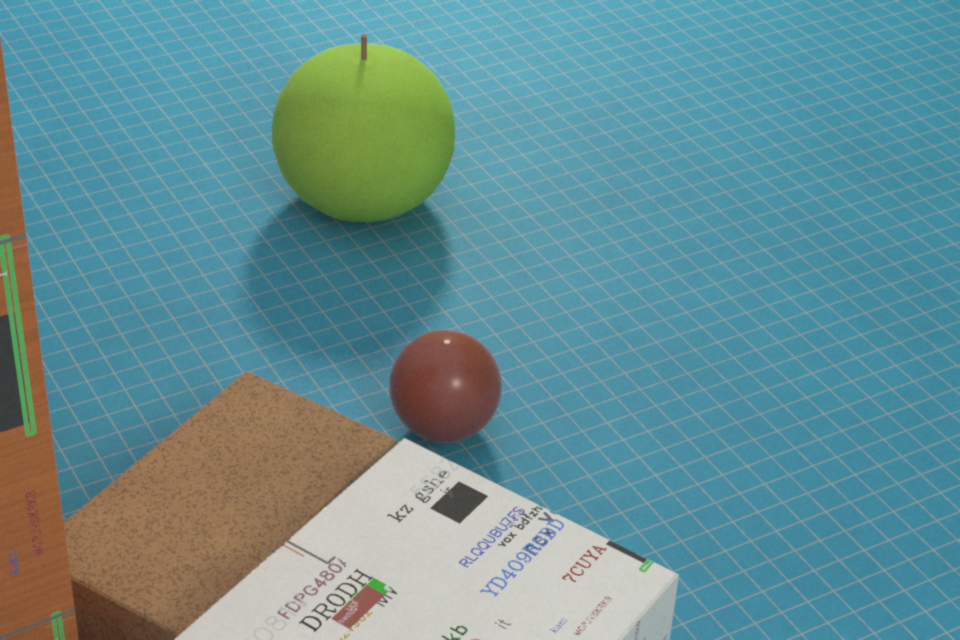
deeper object, the ball at pixel (445, 386) vs the point at (542, 635) = ball at pixel (445, 386)
depth reading for the point at (282, 233) (inches) = 30.5
larger camera distance the point at (38, 541) or the box at pixel (209, 508) = box at pixel (209, 508)
